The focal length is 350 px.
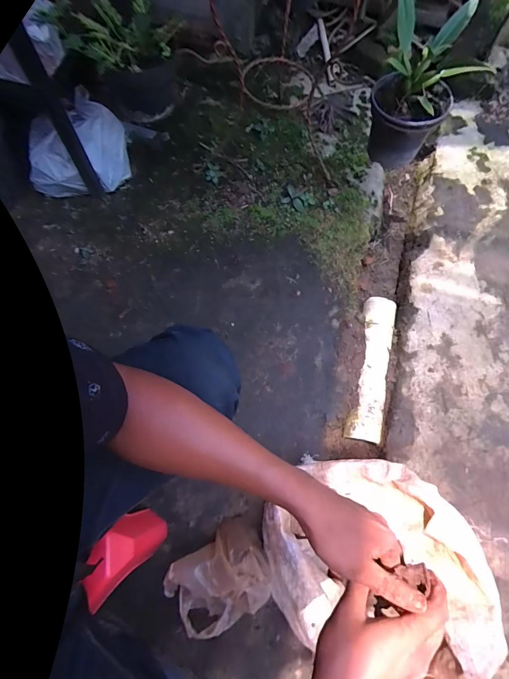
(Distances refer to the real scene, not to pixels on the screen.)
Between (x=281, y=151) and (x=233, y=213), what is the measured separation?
0.912 feet

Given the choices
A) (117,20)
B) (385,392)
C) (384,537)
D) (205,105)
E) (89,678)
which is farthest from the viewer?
(205,105)

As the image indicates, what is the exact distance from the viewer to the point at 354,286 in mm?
1019

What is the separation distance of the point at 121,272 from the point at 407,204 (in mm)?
910

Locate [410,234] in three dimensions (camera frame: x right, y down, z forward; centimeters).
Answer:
(48.3, -32.4, 107.8)

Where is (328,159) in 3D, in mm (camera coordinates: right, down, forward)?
(224, -542, 1054)

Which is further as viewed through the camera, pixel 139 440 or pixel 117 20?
pixel 117 20

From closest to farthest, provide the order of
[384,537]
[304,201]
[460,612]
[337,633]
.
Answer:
[337,633] → [384,537] → [460,612] → [304,201]

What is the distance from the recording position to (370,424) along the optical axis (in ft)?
2.726

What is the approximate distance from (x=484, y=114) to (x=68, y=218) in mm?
1370

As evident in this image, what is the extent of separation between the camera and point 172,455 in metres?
0.359

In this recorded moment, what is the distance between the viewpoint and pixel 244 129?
110.5 centimetres

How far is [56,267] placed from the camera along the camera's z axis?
94.5 cm

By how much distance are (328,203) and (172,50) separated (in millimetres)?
534

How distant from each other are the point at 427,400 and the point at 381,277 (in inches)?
15.75

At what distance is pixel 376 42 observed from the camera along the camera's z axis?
119.9 cm

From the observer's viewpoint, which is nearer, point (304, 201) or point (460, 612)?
point (460, 612)

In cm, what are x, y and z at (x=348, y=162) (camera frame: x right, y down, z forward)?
(28.6, -54.0, 106.2)

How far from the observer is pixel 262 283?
3.093 feet

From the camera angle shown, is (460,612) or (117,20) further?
(117,20)

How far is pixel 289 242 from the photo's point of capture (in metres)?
0.988

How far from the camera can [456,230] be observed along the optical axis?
99.5cm

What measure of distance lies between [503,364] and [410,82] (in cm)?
67.4
